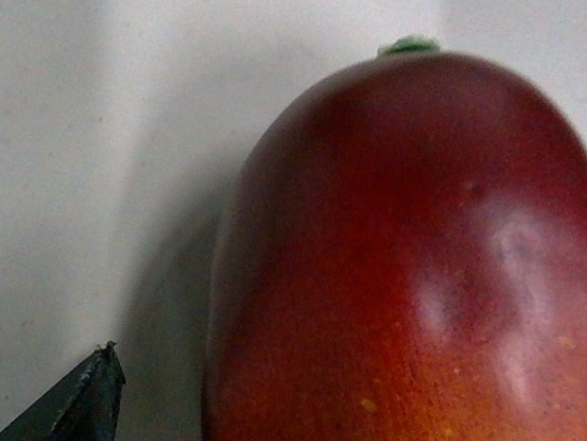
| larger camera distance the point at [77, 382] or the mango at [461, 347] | The point at [77, 382]. |
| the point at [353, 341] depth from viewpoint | 64 mm. |
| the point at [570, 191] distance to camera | 71 mm. |
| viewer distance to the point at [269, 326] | 69 mm. |
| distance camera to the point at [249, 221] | 79 mm. |
